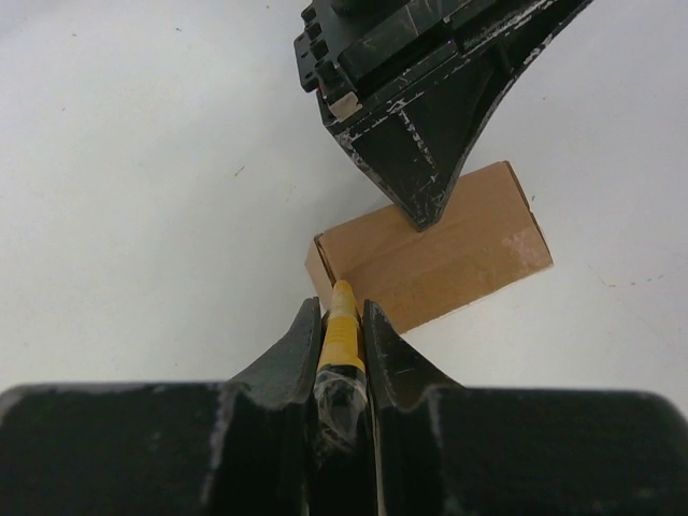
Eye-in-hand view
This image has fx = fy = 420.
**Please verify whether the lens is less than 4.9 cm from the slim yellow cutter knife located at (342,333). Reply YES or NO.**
NO.

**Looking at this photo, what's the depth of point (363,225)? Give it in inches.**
8.2 in.

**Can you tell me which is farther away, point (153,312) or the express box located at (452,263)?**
Point (153,312).

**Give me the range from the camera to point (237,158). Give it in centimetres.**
30.6 cm.

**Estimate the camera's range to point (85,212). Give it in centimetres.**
28.6 cm.

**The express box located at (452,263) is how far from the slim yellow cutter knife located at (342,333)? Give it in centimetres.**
11.8 cm.

